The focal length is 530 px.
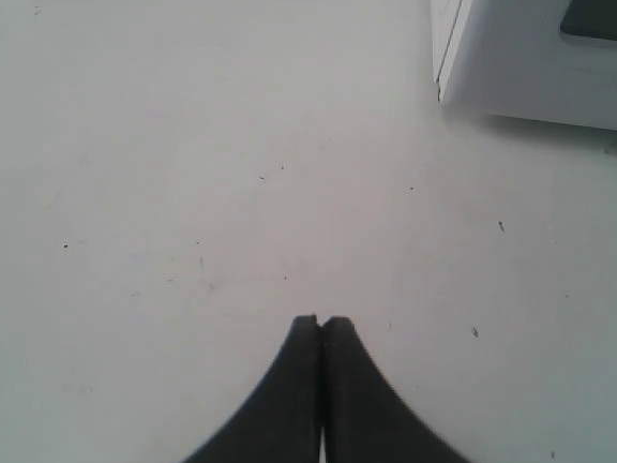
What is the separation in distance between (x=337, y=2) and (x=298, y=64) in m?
0.103

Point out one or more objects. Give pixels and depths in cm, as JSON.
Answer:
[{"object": "microwave", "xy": [531, 68], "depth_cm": 30.1}]

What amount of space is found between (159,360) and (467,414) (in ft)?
0.454

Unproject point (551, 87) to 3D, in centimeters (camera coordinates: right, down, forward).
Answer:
(14.4, -8.6, 31.2)

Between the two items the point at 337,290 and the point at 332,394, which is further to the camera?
the point at 337,290

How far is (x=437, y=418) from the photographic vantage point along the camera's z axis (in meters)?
0.231

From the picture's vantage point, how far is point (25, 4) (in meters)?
0.423

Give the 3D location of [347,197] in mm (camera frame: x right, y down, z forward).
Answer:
(23, -20, 309)

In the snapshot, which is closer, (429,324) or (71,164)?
(429,324)

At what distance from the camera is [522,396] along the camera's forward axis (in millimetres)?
239

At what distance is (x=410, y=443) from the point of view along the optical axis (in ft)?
0.234

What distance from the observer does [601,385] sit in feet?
0.798

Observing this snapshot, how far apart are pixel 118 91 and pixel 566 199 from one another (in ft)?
0.976

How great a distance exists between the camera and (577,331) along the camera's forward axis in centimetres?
26.0

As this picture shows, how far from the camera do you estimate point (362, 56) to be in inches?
15.85

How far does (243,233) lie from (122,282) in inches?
2.61

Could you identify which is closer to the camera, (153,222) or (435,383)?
(435,383)

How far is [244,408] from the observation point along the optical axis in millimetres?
81
